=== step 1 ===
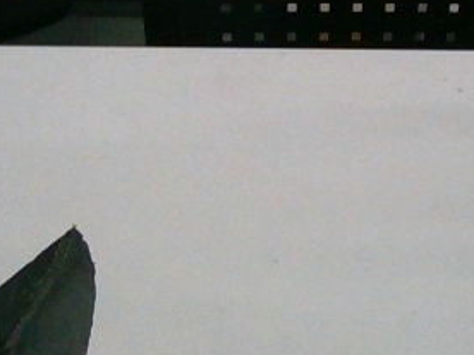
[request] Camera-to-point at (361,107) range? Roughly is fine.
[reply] Around 564 millimetres.
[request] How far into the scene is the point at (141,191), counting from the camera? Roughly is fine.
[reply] Around 415 millimetres.
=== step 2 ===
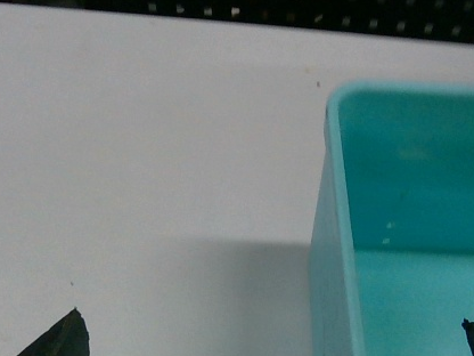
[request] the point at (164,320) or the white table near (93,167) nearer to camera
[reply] The point at (164,320).
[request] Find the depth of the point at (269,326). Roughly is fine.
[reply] Around 214 millimetres.
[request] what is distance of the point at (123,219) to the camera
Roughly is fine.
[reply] Around 249 millimetres.
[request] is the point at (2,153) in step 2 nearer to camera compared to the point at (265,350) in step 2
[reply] No.
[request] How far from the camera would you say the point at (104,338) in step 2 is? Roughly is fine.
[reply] Around 209 millimetres.
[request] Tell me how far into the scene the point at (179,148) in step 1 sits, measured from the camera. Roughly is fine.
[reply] Around 458 millimetres.
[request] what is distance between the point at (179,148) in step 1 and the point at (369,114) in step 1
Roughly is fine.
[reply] Around 164 millimetres.
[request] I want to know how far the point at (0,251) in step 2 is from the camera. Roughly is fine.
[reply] Around 234 millimetres.
